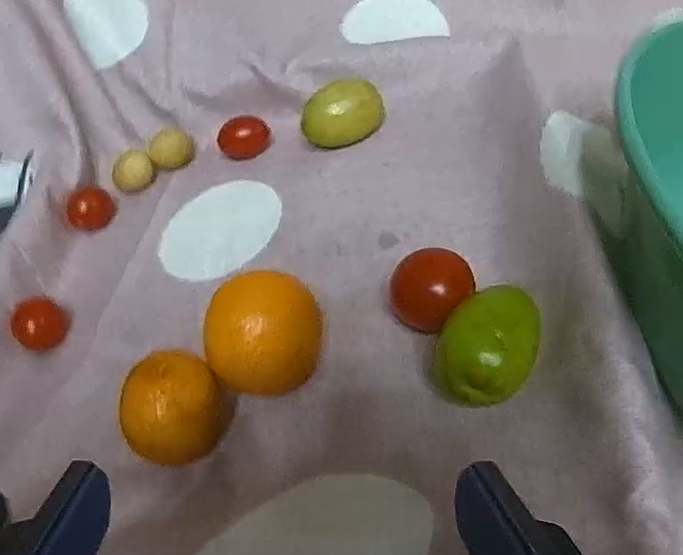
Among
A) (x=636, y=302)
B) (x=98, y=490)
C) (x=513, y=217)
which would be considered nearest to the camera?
(x=98, y=490)

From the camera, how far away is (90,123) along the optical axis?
33.0cm

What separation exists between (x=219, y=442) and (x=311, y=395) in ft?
0.127

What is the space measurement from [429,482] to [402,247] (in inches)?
4.36

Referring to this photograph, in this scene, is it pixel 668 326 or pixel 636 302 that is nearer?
pixel 668 326

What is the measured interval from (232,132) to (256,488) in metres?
0.205

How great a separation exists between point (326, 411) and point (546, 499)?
8.6 centimetres

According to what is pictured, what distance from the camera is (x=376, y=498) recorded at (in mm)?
158

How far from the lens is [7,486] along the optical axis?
17.5 cm

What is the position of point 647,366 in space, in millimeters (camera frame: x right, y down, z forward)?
(93, 25, 146)

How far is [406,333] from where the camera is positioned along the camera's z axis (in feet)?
0.689

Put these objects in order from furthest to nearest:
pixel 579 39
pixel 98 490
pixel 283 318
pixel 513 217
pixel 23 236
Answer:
pixel 579 39 → pixel 23 236 → pixel 513 217 → pixel 283 318 → pixel 98 490

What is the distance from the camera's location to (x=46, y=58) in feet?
1.058

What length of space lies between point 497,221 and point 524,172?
0.024 m

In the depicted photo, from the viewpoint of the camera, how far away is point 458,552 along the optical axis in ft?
0.408

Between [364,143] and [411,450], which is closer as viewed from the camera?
[411,450]

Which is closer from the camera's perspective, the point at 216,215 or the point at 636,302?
the point at 636,302

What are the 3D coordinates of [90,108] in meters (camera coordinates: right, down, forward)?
(-0.165, -0.117, 0.331)

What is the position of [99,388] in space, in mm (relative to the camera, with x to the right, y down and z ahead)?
(-107, 49, 224)

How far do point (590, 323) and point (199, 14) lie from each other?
302mm

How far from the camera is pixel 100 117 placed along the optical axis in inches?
13.14

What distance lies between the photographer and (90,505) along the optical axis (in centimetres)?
9.0

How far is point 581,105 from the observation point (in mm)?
240
